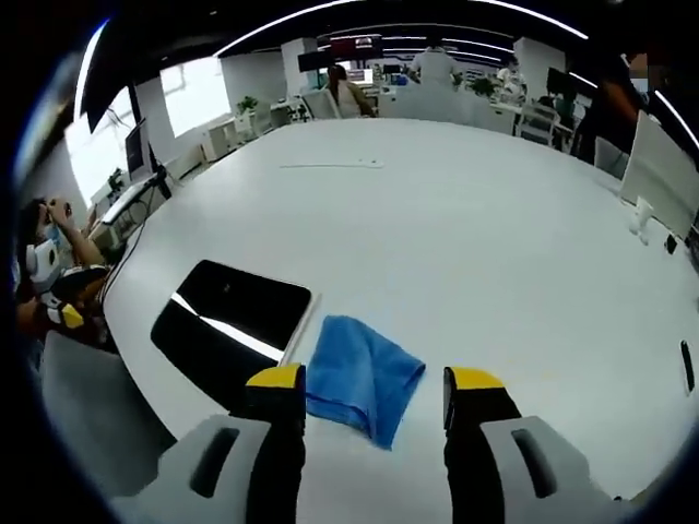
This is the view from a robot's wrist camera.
Guess how far the crumpled soft blue cloth near <360, 377> is from the lens. Tell me briefly.
Looks like 17.5 centimeters.
How far does the camera sit from the spot at <274, 93>? Tell me briefly.
It's roughly 359.7 centimeters from the lens.
how much farther is the spot at <201, 186> compared to the spot at <406, 460>
Tell me briefly.
That's about 43.8 centimeters.
For this image, is the camera closer to the spot at <284, 75> or not, when compared with the spot at <322, 255>?
nope
Farther one, the spot at <253, 134> or the spot at <312, 229>? Tell me briefly.
That's the spot at <253, 134>.
